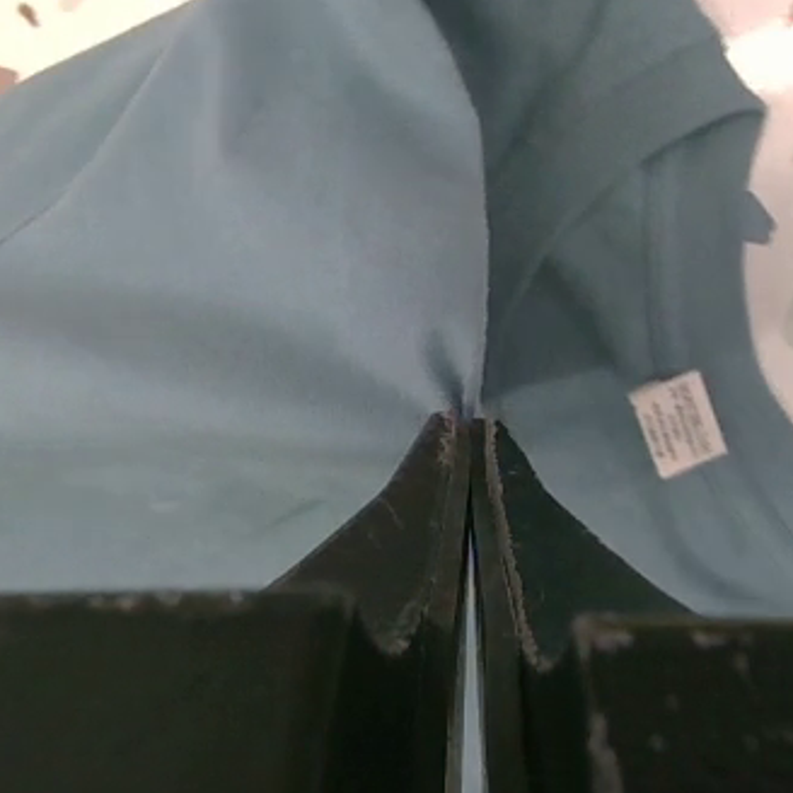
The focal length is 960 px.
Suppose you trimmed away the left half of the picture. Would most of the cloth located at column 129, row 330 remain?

no

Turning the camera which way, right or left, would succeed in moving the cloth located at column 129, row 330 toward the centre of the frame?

left

